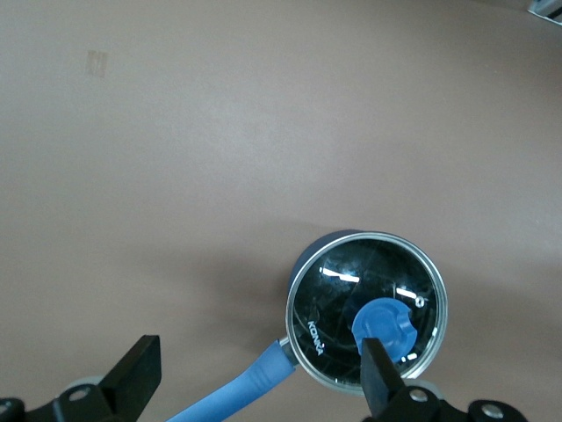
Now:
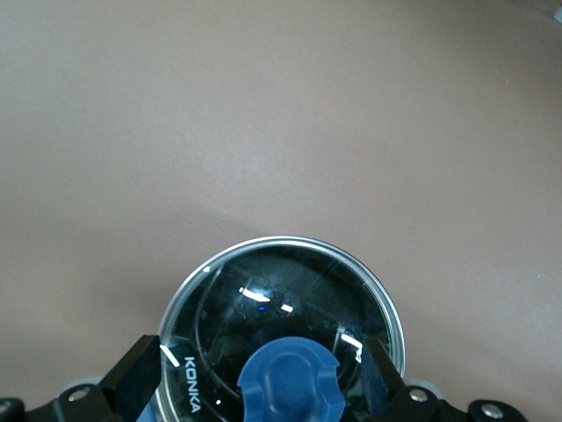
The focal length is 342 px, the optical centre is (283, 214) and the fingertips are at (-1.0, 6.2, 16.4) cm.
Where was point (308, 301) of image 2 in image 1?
[380, 274]
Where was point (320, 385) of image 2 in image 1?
[399, 323]
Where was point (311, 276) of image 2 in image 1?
[378, 257]
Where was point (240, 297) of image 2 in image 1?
[335, 279]
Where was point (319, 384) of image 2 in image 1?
[398, 323]
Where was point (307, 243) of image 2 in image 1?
[372, 236]
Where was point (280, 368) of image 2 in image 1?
[374, 318]
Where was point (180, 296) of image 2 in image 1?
[294, 286]
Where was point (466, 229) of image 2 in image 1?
[478, 196]
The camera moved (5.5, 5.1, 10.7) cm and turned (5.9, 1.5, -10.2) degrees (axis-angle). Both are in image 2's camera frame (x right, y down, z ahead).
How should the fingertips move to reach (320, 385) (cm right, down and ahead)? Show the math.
Match in image 1: (399, 323)
Lens distortion: small
With the camera's turn undone = (399, 323) rotated by (-5.9, -1.5, 10.2) degrees = (369, 381)
Shift in x = 369 - 320 = 49 px
Pixels from centre = 369 - 283 = 86 px
Depth = (focal length * move right - pixels from centre * move ahead) / shift = (342 * 5.5 - 86 * 10.7) / 49 = (1881 - 920.2) / 49 = 960.8 / 49 = 19.6 cm
Right of the camera = (x - centre x) * depth / focal length = (320 - 283) * 19.6 / 342 = 2.1 cm
Down from the camera = (y - centre y) * depth / focal length = (385 - 214) * 19.6 / 342 = 9.8 cm
From the fingertips = (right, down, depth) - fingertips = (2.1, 9.8, 19.6) - (-1.0, 6.2, 16.4) = (3.1, 3.6, 3.2) cm
If I closed now, would that point be between the fingertips? no
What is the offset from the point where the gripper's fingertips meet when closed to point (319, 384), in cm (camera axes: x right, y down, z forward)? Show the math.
Match in image 1: (398, 323)
Lens distortion: small
With the camera's turn undone = (398, 323) rotated by (-5.9, -1.5, 10.2) degrees = (368, 381)
Shift in x = 368 - 319 = 49 px
Pixels from centre = 368 - 283 = 85 px
Depth = (focal length * move right - pixels from centre * move ahead) / shift = (342 * 5.5 - 85 * 10.7) / 49 = (1881 - 909.5) / 49 = 971.5 / 49 = 19.8 cm
Right of the camera = (x - centre x) * depth / focal length = (319 - 283) * 19.8 / 342 = 2.1 cm
Down from the camera = (y - centre y) * depth / focal length = (384 - 214) * 19.8 / 342 = 9.8 cm
From the fingertips = (right, down, depth) - fingertips = (2.1, 9.8, 19.8) - (-1.0, 6.2, 16.4) = (3.1, 3.6, 3.4) cm
If I closed now, would that point be between the fingertips? no
